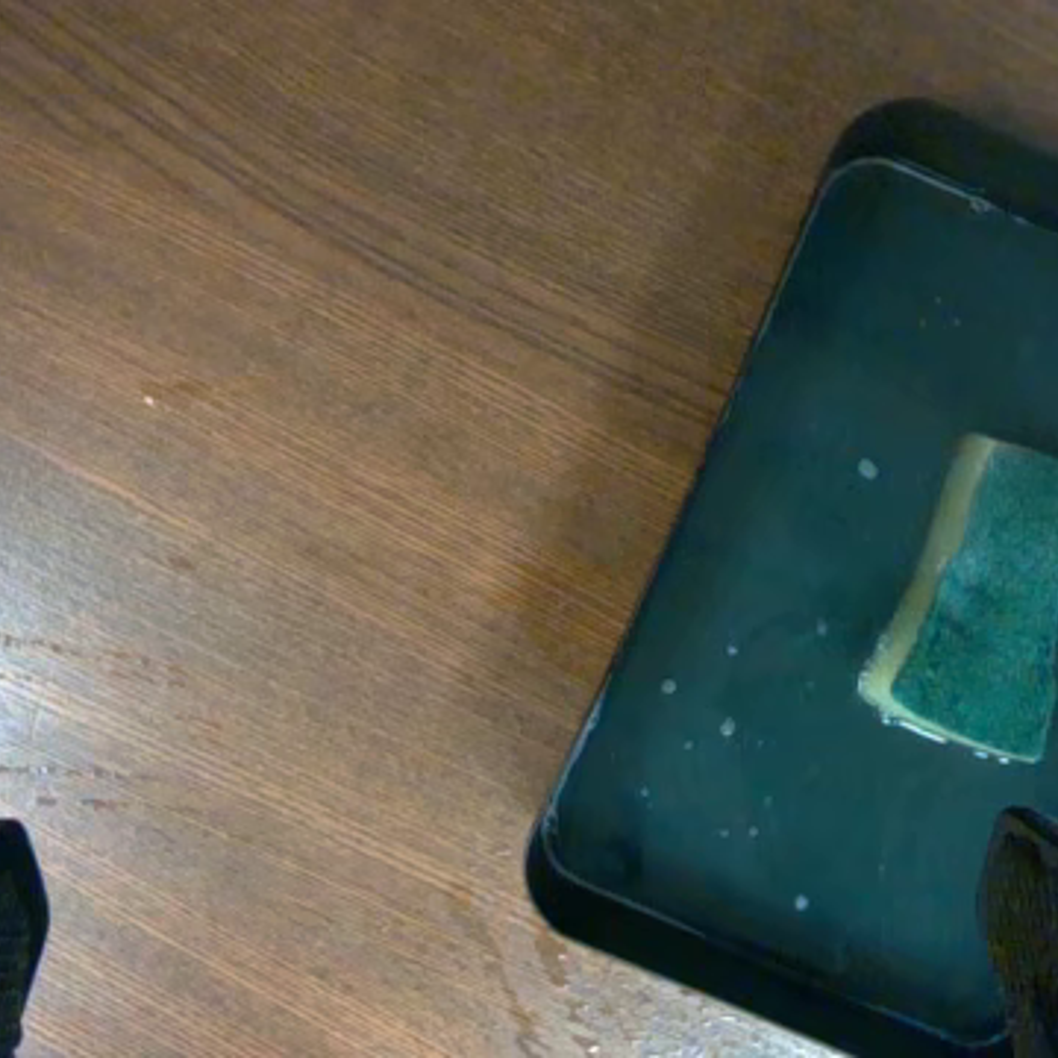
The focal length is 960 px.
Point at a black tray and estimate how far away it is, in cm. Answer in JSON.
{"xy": [1009, 307], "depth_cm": 31.2}
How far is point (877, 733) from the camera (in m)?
0.319
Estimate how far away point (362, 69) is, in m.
0.315
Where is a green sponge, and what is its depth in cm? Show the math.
Position in the image: (959, 674)
Opposite edges: (943, 740), (1031, 454)
Span in the image = √((1031 − 943)² + (740 − 454)²) = 299 px
Actual span ≈ 9.4 cm
Depth = focal length × actual span / span in the image = 960 × 9.4 / 299 = 30.2 cm
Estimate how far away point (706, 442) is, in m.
0.318
